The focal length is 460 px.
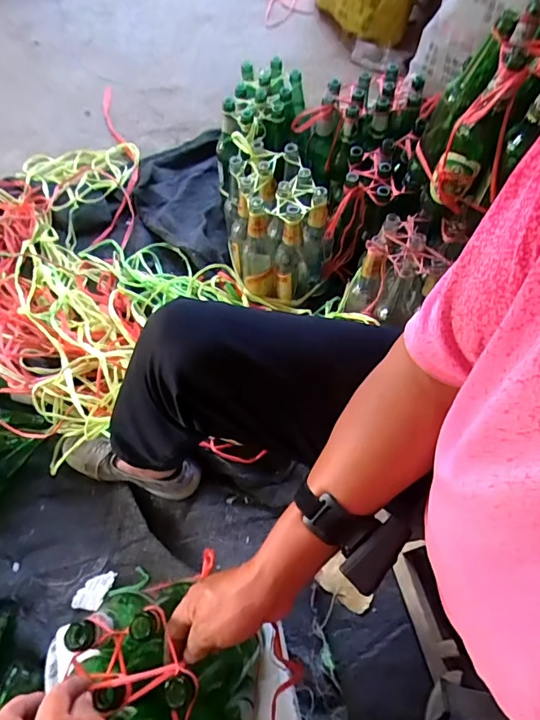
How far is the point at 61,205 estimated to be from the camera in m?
1.196

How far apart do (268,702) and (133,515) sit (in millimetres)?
376

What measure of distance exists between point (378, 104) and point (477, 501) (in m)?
0.934

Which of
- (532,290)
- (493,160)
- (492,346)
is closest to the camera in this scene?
(532,290)

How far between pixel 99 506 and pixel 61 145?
1119 millimetres

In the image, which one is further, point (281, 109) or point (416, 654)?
point (281, 109)

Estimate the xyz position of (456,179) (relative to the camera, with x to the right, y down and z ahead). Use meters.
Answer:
(0.288, -0.280, 0.714)

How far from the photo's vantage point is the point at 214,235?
3.815ft

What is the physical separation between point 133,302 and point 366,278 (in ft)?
1.646

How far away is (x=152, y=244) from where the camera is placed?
113.3 centimetres

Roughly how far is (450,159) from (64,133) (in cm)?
123.6

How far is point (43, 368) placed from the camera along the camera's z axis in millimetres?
931

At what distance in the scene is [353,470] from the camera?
39.8 cm

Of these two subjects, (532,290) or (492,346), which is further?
(492,346)

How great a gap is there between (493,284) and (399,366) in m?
0.130

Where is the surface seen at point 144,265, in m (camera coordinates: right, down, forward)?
(-0.292, -0.220, 1.074)

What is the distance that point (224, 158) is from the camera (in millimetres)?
1054

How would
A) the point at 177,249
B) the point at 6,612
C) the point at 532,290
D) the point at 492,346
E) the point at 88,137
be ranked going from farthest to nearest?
the point at 88,137
the point at 177,249
the point at 6,612
the point at 492,346
the point at 532,290

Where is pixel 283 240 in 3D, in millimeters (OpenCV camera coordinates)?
(25, -220, 844)

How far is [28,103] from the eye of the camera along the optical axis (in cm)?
150.5

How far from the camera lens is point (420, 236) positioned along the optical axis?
0.774m

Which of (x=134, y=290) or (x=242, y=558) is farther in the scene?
(x=134, y=290)

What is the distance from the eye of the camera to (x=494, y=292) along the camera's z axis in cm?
27.5
